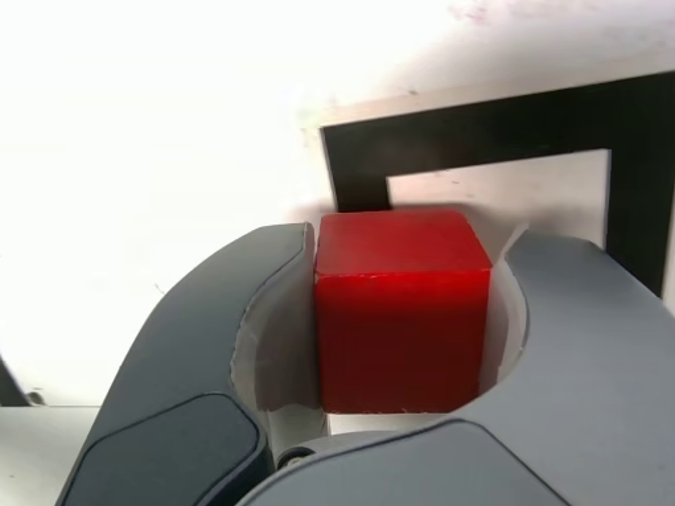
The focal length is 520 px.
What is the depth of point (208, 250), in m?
0.184
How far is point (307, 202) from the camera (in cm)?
16.7
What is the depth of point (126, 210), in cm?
18.2
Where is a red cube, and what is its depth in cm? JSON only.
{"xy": [403, 275], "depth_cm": 11.1}
